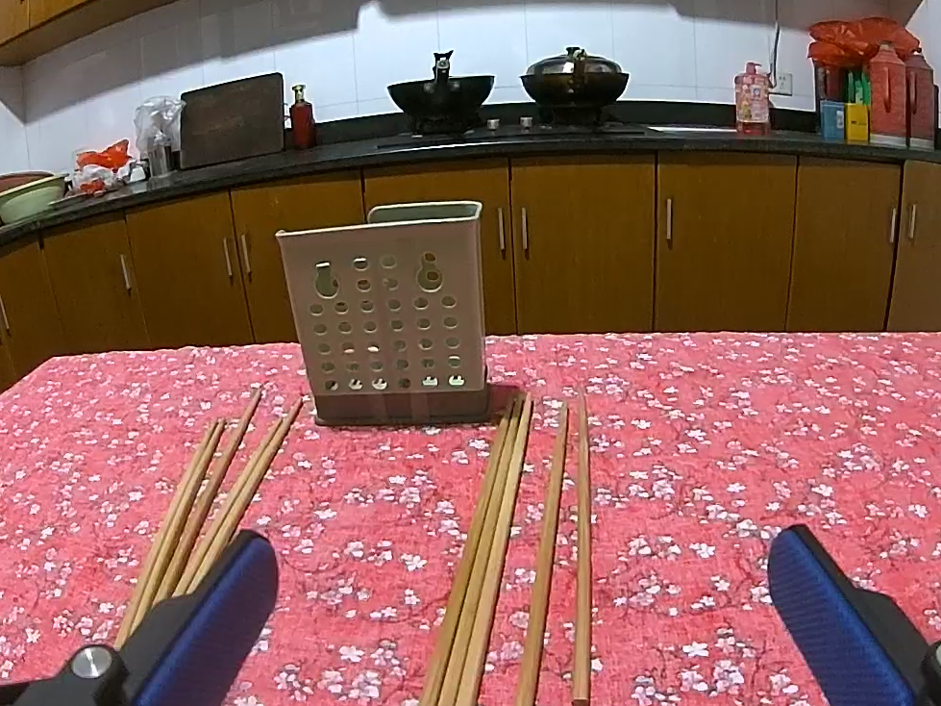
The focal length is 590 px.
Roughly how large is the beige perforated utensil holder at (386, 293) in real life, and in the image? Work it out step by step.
Real size ≈ 15.4 cm
Edge pixels: (378, 207), (387, 423)
Apparent size = sqrt((387 - 378)^2 + (423 - 207)^2) = 216 px
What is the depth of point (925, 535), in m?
0.26
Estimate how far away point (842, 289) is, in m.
1.58
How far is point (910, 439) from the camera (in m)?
0.36
